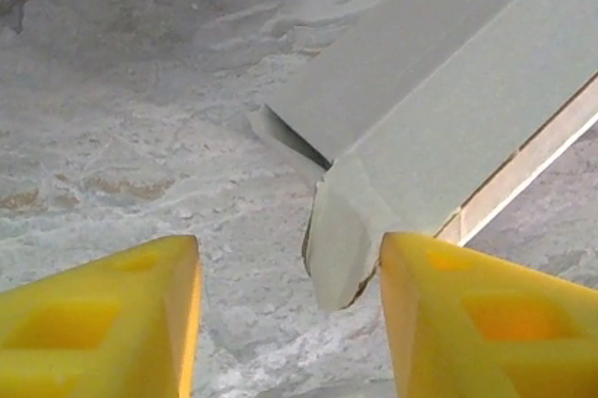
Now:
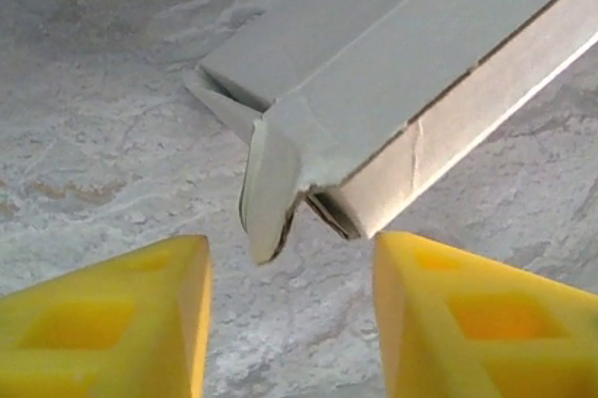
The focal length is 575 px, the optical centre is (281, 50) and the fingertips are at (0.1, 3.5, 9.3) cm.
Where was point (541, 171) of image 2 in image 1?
[578, 180]
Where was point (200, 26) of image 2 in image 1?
[244, 36]
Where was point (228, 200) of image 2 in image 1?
[268, 199]
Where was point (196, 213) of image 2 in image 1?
[238, 211]
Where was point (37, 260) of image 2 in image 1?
[93, 248]
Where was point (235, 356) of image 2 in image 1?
[273, 346]
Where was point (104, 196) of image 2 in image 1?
[154, 192]
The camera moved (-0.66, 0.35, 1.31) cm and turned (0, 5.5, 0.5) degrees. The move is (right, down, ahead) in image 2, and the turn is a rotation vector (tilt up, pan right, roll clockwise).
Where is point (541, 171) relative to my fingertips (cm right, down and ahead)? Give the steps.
Same point in image 1: (578, 180)
Lens distortion: small
With the camera's turn undone = (578, 180) rotated by (0, -5.5, -0.5) degrees = (512, 172)
Disparity in x = 512 − 541 = -29 px
Pixels from centre = 512 − 281 = 231 px
Depth = (focal length × move right − pixels from centre × move ahead) / disparity = (575 × (-0.66) − 231 × 1.31) / (-29) = (-379.5 − 302.61) / (-29) = -682.11 / (-29) = 23.5 cm
Right of the camera = (x − centre x) × depth / focal length = (541 − 281) × 23.5 / 575 = 10.6 cm
Down from the camera = (y − centre y) × depth / focal length = (171 − 50) × 23.5 / 575 = 4.9 cm
From the fingertips = (right, down, depth) − fingertips = (10.6, 4.9, 23.5) − (0.1, 3.5, 9.3) = (10.5, 1.4, 14.2) cm
Is that point where the fingertips would close? no
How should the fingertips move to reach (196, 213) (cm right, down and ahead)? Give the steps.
Same point in image 1: (238, 211)
Lens distortion: small, but the shift is too small to rely on once the turn is undone
Depth ≈ 22.0 cm
Right of the camera = (x − centre x) × depth / focal length = (196 − 281) × 22.0 / 575 = -3.3 cm
Down from the camera = (y − centre y) × depth / focal length = (213 − 50) × 22.0 / 575 = 6.2 cm
From the fingertips = (right, down, depth) − fingertips = (-3.3, 6.2, 22.0) − (0.1, 3.5, 9.3) = (-3.4, 2.7, 12.7) cm
Is that point where the fingertips would close? no
